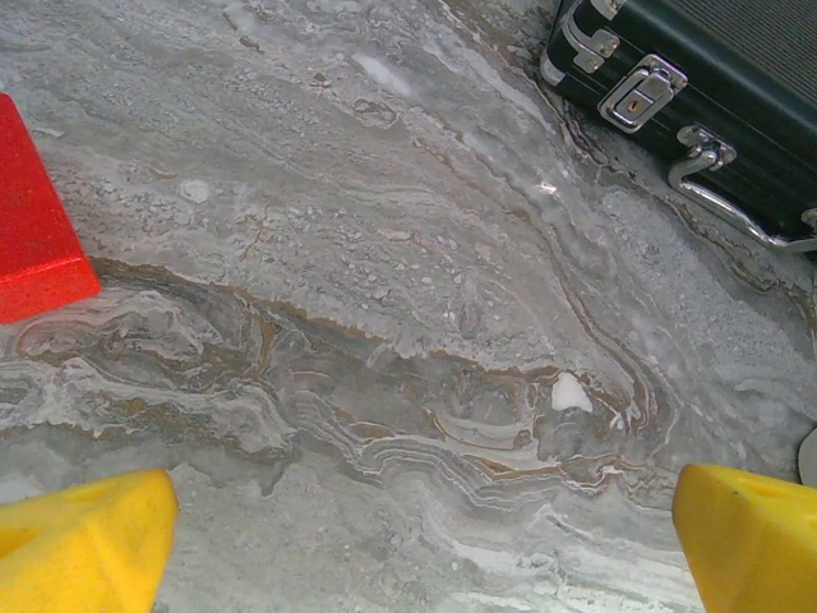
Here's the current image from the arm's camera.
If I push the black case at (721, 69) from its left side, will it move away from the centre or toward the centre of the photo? away from the centre
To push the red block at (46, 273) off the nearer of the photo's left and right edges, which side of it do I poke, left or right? right
